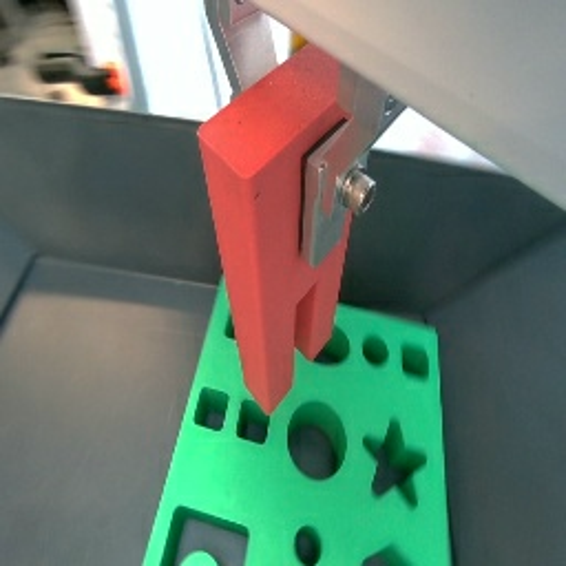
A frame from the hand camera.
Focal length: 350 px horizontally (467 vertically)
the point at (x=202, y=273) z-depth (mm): 421
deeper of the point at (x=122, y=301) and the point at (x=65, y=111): point at (x=122, y=301)
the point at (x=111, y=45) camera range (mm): 344
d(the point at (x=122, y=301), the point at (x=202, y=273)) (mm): 98
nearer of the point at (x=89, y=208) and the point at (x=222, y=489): point at (x=222, y=489)
